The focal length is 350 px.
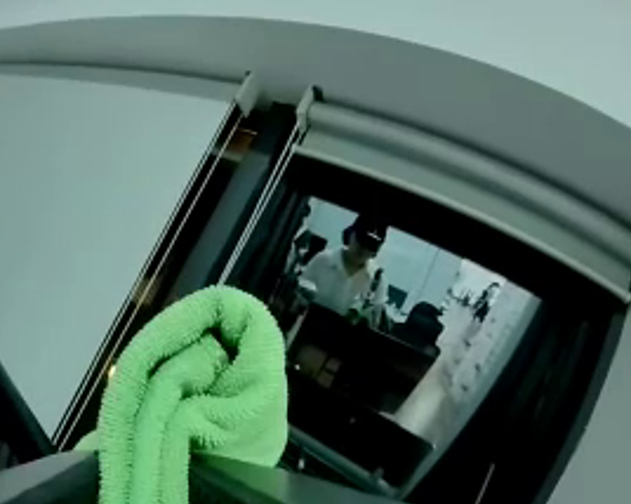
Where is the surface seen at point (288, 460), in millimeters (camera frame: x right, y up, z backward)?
(-38, -581, -939)

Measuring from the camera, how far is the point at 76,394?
56.4cm

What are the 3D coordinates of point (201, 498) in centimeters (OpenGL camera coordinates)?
(-2.4, -6.5, -7.8)

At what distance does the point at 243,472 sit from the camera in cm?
8.2

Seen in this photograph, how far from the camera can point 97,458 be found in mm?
71

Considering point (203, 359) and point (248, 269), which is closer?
point (203, 359)

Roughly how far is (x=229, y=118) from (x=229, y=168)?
108 millimetres

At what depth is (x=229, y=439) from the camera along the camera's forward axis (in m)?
0.089

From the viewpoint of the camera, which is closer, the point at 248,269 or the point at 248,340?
the point at 248,340

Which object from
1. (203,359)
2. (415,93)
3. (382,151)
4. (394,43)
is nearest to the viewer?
(203,359)

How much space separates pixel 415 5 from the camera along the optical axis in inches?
22.57

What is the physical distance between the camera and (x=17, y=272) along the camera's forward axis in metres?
0.646

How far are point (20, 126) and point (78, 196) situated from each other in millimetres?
429

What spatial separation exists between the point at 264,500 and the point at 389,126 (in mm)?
722

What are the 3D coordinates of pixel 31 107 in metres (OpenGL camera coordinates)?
(-0.810, 0.484, -0.812)

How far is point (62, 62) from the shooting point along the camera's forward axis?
85.6 cm

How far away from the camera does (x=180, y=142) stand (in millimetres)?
720

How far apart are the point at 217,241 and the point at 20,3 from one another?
1.089 metres

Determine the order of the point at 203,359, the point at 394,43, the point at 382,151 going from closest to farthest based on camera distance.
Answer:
1. the point at 203,359
2. the point at 394,43
3. the point at 382,151

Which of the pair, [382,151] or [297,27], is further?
[382,151]

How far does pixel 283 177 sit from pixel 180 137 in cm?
24.0

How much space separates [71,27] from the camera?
70.4 centimetres

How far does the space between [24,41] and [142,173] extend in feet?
2.434
